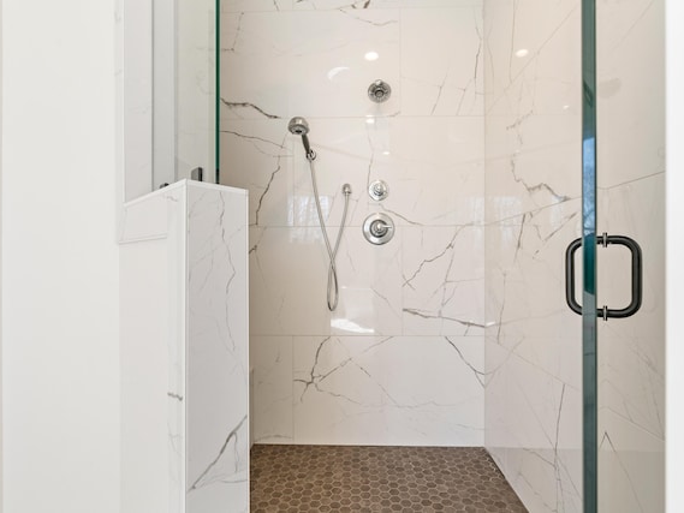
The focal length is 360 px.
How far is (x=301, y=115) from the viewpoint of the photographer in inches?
69.1

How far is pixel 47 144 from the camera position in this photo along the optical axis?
794 mm

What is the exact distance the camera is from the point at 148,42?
0.75m

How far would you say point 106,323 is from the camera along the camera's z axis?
0.78 m

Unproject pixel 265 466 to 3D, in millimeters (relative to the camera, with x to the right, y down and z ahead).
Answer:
(-327, 901, 1537)

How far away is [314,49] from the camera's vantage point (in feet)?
5.74

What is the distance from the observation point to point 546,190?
3.84 ft

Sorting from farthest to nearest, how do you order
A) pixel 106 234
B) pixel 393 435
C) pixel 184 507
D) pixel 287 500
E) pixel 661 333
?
pixel 393 435, pixel 287 500, pixel 106 234, pixel 184 507, pixel 661 333

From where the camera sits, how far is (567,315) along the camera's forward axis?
3.44 feet

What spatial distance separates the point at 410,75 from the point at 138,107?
1348mm

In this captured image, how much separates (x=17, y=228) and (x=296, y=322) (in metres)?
1.14

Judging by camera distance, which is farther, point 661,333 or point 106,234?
point 106,234

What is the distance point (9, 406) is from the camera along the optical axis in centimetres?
80

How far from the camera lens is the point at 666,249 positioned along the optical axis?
31 centimetres

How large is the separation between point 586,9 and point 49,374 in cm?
113

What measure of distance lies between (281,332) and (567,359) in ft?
3.95

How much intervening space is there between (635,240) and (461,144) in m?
1.34

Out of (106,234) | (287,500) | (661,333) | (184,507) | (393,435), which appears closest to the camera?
(661,333)

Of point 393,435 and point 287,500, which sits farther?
point 393,435

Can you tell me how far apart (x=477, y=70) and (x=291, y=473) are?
199 cm

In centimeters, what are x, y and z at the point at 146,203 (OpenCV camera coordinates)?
(-35, -9, 65)

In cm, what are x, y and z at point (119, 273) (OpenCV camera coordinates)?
(-47, 4, 77)
